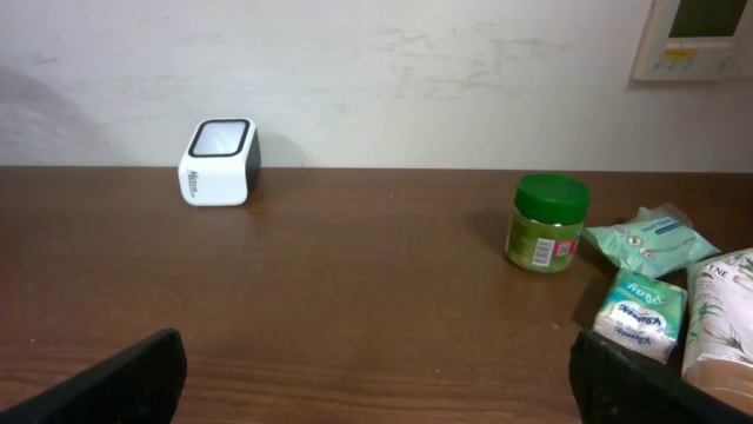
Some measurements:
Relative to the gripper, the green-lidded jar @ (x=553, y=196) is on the right.
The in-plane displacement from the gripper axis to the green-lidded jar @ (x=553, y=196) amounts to 16 cm to the right and 6 cm down.
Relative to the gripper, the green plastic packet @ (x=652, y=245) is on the right.
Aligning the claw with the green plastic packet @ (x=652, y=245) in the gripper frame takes 27 cm to the right and 11 cm down.
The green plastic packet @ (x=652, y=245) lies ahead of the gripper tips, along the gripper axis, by 25 cm.
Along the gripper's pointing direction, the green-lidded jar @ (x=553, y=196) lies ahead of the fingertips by 25 cm.
